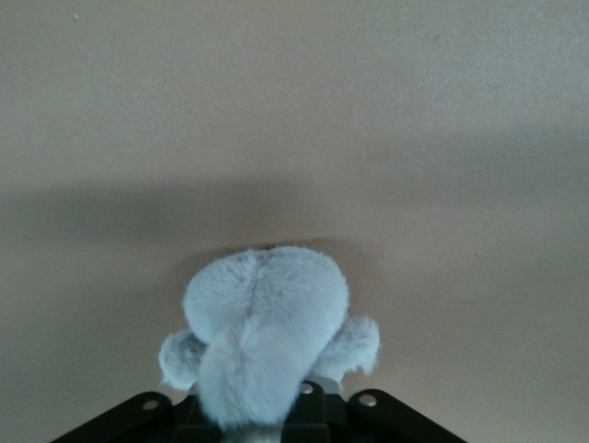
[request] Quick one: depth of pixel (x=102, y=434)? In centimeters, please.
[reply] Approximately 9.5 cm.
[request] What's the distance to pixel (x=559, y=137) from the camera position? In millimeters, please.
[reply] Approximately 165 mm.
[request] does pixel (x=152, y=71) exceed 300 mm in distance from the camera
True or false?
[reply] False.
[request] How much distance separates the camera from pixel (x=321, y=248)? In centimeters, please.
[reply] Approximately 18.2 cm.
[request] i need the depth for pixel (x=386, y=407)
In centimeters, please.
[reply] Approximately 10.5 cm.
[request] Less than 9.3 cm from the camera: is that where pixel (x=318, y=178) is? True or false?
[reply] False.
